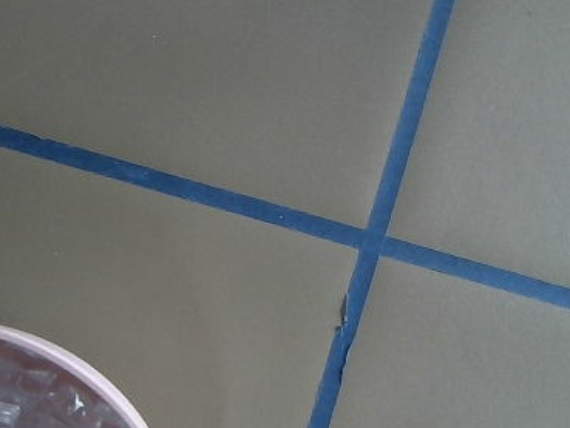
Q: camera to the spot at (379, 204) distance pls
A: about 36.0cm
Q: Estimate how far from the lens the spot at (44, 212) is.
A: about 34.7cm
Q: From where this photo was taken, how far away is the spot at (153, 354)?
A: about 35.1cm
Q: how far away is the spot at (5, 272) from the camera in this shot
A: about 34.5cm
Q: Can you estimate how far the spot at (153, 354) is from the spot at (158, 214)?
A: about 7.0cm
Q: Are the camera and the spot at (383, 173) separated by more than 20cm? (yes/no)
A: yes
